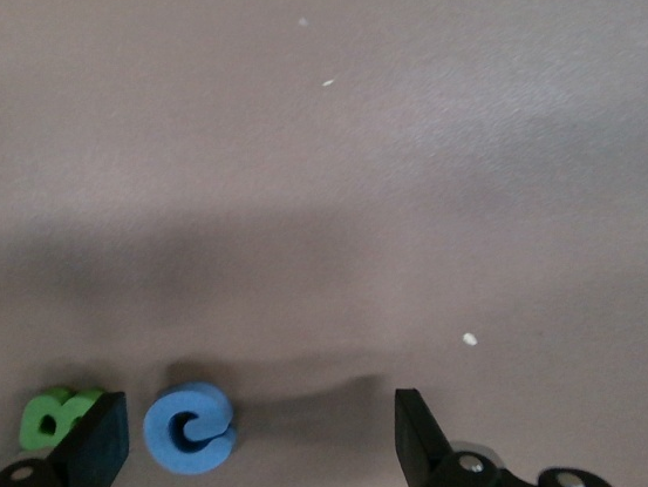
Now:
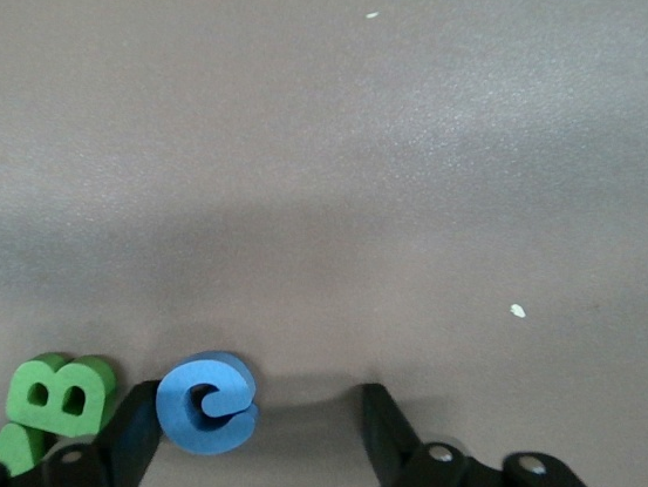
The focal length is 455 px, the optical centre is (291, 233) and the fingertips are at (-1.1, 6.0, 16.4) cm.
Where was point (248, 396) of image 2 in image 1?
[224, 422]
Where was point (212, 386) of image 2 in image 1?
[193, 414]
